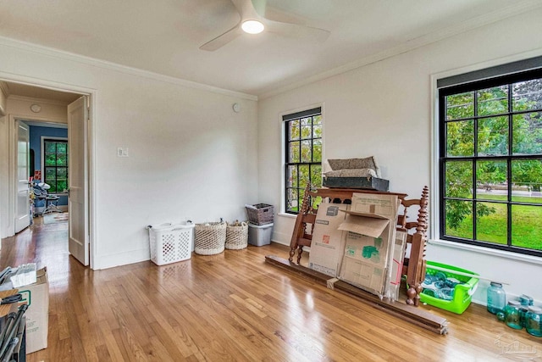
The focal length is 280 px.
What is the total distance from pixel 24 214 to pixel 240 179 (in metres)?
4.85

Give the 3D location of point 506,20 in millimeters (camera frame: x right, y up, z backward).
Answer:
(1998, 1361, -2383)

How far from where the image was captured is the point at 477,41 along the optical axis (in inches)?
99.9

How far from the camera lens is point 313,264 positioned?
3191 millimetres

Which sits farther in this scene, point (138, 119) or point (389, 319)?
point (138, 119)

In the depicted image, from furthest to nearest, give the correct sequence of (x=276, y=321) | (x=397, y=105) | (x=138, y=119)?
(x=138, y=119), (x=397, y=105), (x=276, y=321)

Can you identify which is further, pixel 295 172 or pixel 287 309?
pixel 295 172

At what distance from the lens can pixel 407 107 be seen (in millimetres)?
3002

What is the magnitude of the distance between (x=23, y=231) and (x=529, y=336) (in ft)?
25.6

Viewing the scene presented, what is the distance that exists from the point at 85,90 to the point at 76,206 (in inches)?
61.0

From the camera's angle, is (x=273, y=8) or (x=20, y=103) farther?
(x=20, y=103)

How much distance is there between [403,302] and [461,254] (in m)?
0.75

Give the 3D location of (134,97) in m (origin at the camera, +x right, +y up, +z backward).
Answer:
(-1.80, 1.09, -3.69)

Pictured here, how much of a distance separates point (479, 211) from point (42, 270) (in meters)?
3.72

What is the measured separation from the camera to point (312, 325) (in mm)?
2172

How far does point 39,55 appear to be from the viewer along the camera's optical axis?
3039mm

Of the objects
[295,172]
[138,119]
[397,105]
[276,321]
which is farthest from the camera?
[295,172]

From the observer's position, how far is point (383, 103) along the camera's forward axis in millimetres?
3219

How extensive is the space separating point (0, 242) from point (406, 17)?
6.28 m

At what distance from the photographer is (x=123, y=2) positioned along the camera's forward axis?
2.25m

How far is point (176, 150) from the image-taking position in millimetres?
4098

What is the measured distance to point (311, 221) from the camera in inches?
136

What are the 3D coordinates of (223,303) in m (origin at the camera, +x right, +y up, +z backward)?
(-0.43, -1.11, -2.53)
